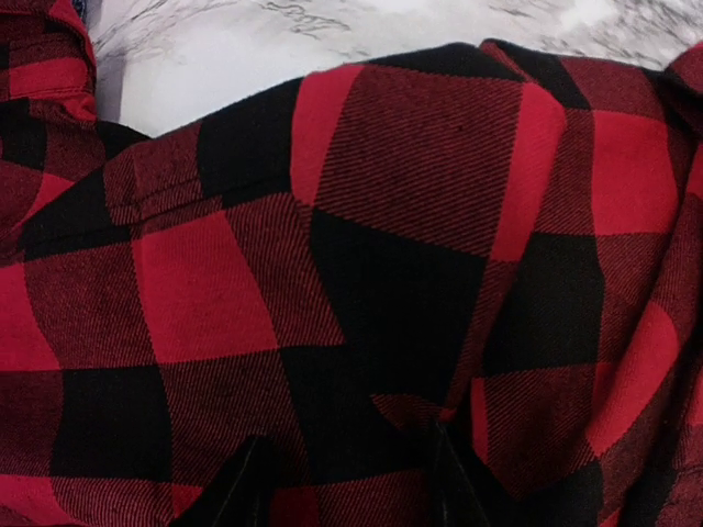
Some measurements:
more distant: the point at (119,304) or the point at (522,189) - the point at (119,304)
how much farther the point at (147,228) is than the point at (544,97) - 2.3 cm
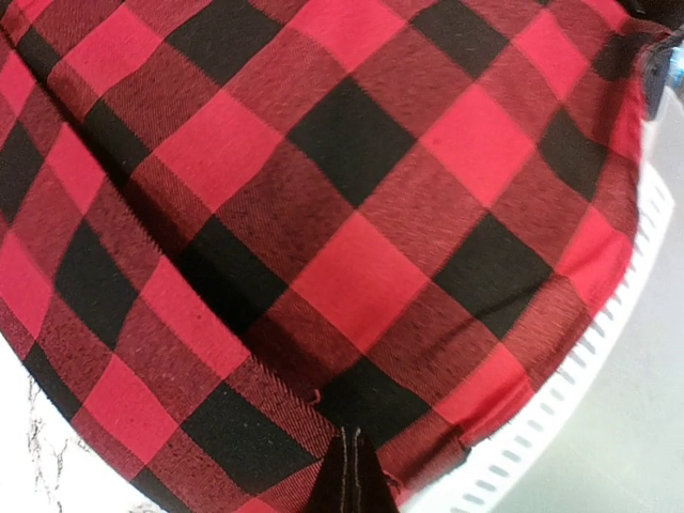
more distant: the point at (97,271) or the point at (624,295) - the point at (624,295)
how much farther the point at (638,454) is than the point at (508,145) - 3.0 cm
